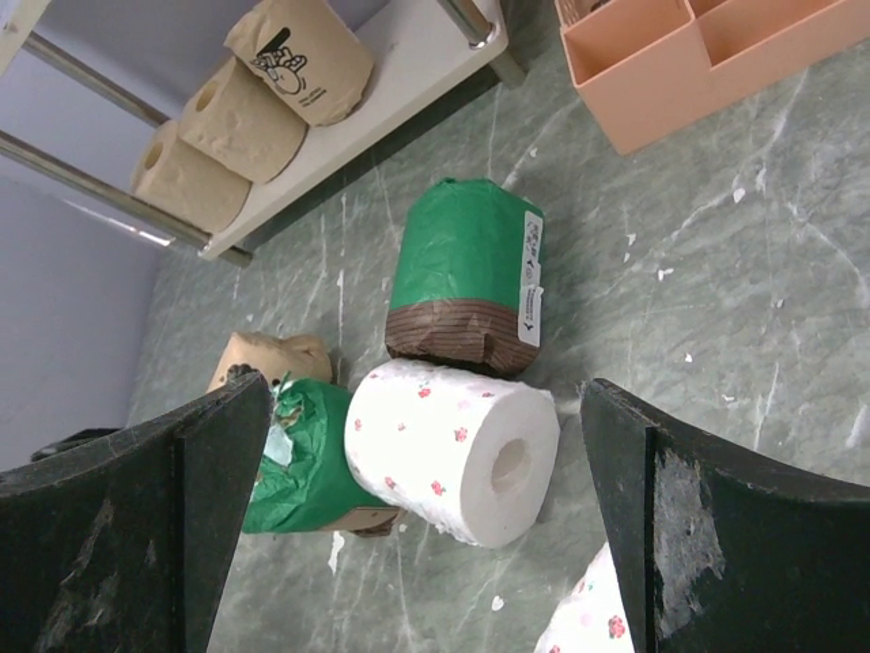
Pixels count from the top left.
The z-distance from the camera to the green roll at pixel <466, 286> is 37 centimetres.
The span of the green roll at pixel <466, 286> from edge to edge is 11 centimetres.
